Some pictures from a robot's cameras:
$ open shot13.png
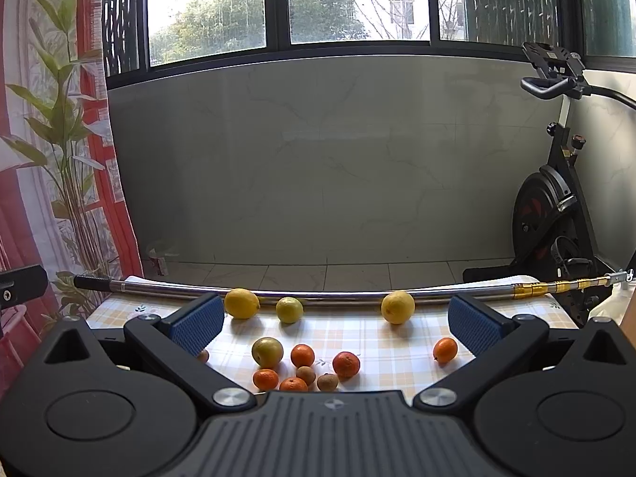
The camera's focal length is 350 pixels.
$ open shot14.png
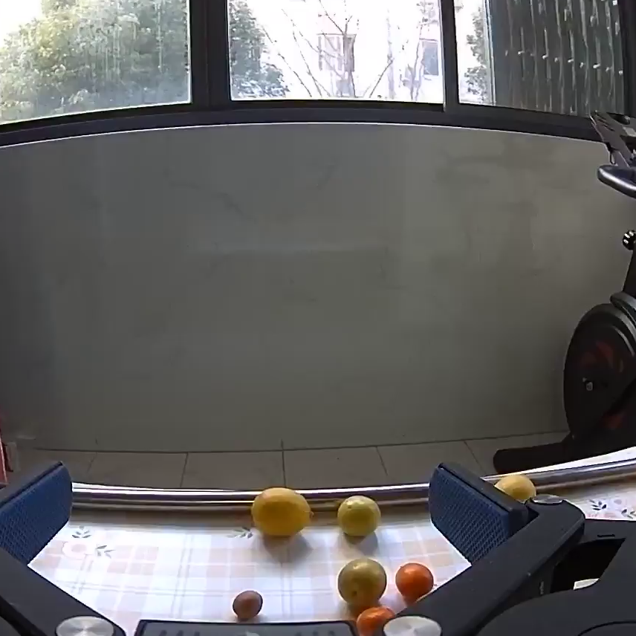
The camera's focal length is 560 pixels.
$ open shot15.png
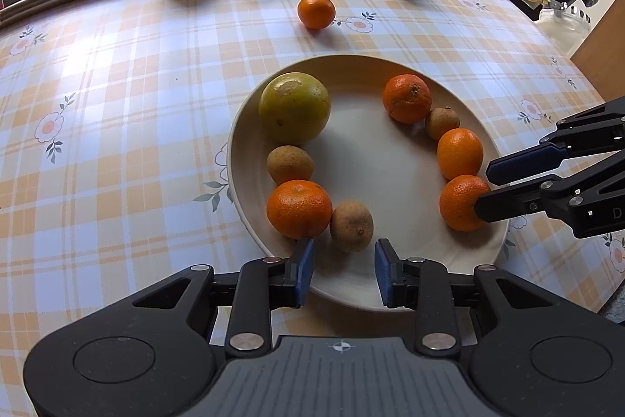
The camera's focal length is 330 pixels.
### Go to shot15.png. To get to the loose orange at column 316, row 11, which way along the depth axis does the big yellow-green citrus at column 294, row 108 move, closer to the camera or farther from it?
farther

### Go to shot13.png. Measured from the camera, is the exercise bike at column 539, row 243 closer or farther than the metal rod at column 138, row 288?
farther

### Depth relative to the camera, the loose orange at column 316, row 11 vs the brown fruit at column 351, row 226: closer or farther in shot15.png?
farther

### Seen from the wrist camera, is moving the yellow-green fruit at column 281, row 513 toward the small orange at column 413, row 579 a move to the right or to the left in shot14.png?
right

